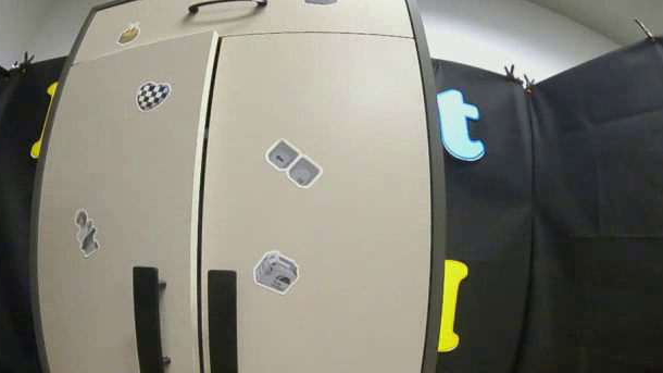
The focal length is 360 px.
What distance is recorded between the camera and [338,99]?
395 mm

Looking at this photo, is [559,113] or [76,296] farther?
[559,113]

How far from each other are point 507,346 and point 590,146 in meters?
0.801

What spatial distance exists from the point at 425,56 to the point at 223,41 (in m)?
0.261

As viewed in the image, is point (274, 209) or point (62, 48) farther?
point (62, 48)

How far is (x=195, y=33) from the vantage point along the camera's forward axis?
0.421 m

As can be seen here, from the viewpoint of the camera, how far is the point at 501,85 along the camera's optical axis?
1.240 m

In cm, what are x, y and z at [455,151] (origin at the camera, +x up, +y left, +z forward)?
(13.9, -40.6, 109.1)

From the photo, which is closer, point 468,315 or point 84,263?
point 84,263

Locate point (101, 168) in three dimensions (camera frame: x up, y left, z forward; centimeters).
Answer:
(3.7, 27.4, 35.6)

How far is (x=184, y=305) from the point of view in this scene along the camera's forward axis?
0.327m

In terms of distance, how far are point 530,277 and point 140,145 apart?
3.954ft

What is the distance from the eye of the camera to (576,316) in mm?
789

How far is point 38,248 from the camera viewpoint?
1.067 ft

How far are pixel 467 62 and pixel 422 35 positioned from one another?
1027mm

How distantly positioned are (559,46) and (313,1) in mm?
2033

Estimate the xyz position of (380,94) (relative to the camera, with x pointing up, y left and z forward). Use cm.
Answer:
(12.6, -6.0, 40.1)

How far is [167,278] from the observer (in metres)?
0.333

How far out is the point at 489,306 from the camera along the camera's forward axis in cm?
99.0

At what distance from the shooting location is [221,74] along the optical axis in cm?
39.6

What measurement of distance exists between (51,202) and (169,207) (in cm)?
17.8
